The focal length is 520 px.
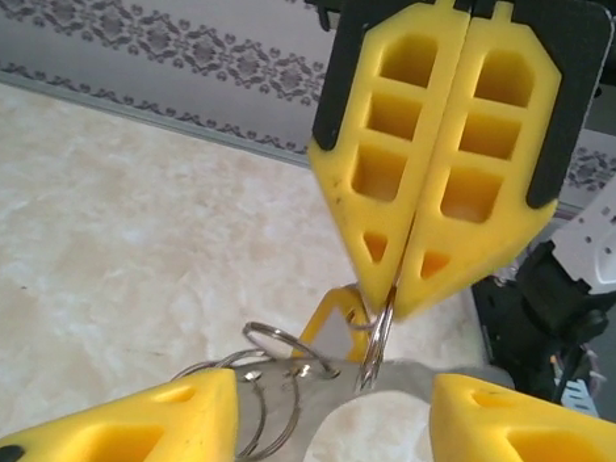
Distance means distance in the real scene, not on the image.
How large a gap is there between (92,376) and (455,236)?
39.0 centimetres

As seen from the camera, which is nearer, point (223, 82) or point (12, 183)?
point (12, 183)

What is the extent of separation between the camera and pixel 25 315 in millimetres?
436

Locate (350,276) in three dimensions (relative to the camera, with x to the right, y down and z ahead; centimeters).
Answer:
(4.7, 5.0, 57.3)

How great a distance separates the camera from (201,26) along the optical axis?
2.155 ft

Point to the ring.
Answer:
(376,343)

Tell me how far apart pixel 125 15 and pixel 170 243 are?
324 millimetres

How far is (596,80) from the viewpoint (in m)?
0.09

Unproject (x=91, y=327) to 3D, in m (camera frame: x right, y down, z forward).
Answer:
(-0.182, 0.081, 0.446)

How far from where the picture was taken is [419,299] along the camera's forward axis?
10.4cm

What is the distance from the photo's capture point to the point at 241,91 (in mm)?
715

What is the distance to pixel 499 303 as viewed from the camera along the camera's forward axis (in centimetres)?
58.6

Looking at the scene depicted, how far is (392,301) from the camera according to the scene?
10.6 centimetres

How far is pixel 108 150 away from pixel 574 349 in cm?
57.6

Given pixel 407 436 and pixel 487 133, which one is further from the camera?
pixel 407 436

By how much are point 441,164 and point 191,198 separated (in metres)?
0.51

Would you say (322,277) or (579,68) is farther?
(322,277)

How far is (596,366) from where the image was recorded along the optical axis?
0.58 meters
